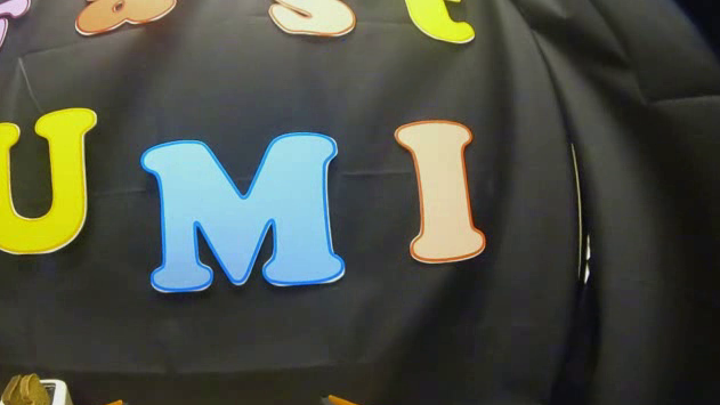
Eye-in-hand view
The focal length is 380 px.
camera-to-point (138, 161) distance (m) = 0.552
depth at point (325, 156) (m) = 0.658
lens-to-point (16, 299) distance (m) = 0.435
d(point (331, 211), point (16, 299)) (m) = 0.638
